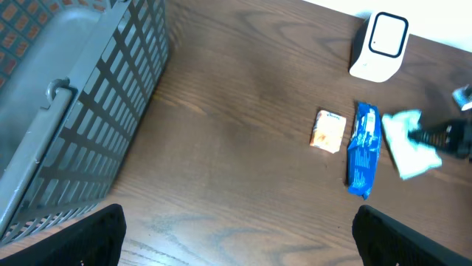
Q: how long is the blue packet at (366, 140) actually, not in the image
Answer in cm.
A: about 18.2 centimetres
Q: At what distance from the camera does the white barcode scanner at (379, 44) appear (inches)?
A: about 19.0 inches
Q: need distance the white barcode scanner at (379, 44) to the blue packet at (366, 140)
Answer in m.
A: about 0.196 metres
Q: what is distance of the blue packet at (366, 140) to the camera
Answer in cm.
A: about 47.2 centimetres
